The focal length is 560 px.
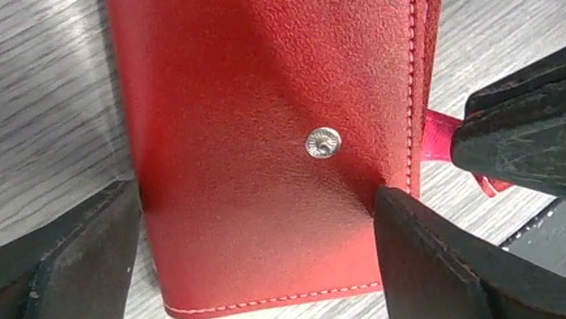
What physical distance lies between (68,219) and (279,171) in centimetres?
5.4

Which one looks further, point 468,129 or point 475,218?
point 475,218

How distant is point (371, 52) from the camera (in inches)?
5.22

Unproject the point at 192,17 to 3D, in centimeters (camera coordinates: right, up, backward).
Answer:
(-2.0, 3.2, -12.4)

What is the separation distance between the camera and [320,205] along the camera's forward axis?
0.152m

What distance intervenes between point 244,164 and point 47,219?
2.16 inches

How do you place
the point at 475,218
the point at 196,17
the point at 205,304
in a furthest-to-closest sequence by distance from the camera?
the point at 475,218 > the point at 205,304 > the point at 196,17

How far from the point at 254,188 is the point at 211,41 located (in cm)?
4.1

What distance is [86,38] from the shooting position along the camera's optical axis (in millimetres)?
135

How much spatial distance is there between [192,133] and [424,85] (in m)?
0.059

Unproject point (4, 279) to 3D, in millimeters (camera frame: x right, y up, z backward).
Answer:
(-41, -18, -82)

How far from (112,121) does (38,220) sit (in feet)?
0.107

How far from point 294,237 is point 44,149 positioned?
2.73 inches

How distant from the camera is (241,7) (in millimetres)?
124

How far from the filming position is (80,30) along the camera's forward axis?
133 millimetres

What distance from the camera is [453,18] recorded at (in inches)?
7.64

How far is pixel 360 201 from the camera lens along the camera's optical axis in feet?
0.504

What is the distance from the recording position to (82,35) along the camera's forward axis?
0.134 m

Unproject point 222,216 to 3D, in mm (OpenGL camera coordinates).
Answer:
(-16, -15, -151)

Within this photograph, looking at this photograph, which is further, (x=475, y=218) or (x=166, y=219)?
(x=475, y=218)

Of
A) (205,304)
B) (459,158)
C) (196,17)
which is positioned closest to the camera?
(196,17)

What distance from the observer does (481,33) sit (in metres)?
0.204
